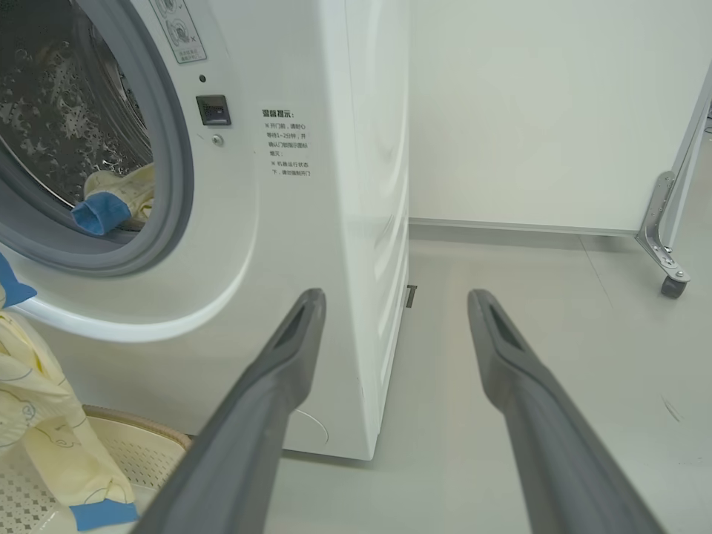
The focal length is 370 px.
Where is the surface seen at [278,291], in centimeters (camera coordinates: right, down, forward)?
(-5.9, 1.9, 28.3)

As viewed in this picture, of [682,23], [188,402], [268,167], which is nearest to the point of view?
[268,167]

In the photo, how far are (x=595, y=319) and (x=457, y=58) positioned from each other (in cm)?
51.3

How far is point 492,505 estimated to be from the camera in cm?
36.0

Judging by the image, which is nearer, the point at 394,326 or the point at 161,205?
the point at 161,205

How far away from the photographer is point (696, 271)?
703 mm

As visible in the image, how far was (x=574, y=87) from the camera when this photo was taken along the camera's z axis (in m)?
0.633

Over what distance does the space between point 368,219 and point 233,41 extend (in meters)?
0.148

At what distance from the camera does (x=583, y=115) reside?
2.135 feet

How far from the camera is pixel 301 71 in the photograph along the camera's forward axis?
0.202 metres

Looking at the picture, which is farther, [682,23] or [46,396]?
[682,23]

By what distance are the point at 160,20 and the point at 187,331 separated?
0.228 m

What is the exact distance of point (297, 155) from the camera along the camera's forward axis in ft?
0.737

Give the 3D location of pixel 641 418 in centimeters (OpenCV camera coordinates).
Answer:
(37.0, 19.6, 43.3)

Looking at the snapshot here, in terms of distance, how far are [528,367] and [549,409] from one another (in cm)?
1.1

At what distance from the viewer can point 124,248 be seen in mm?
311

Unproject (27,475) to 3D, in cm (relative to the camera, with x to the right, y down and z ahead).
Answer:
(-34.0, 21.5, 37.2)

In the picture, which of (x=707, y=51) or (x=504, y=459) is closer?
(x=504, y=459)

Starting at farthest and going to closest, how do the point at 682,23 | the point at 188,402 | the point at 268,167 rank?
the point at 682,23, the point at 188,402, the point at 268,167

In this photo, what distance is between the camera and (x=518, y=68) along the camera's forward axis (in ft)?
2.101

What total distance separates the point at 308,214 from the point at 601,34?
65.1cm

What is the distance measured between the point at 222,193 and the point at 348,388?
194 mm

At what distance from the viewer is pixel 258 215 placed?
0.250 m
